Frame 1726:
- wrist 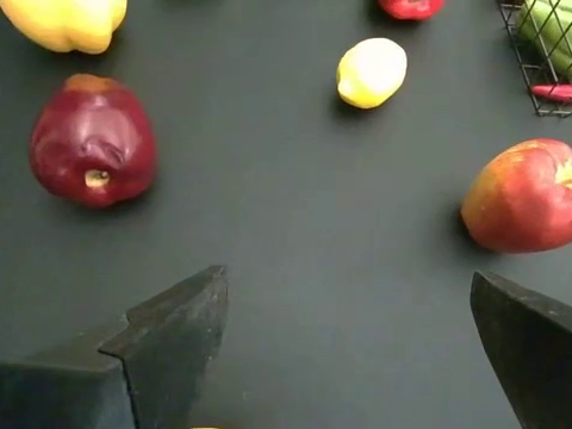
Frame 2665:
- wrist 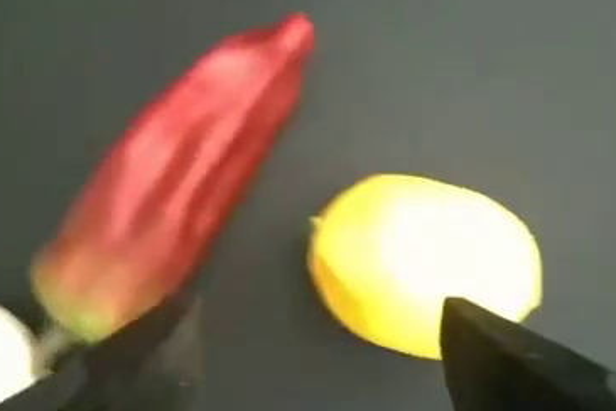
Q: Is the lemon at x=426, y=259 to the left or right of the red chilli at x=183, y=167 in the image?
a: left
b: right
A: b: right
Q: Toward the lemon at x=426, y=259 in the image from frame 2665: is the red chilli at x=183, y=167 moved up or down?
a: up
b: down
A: b: down
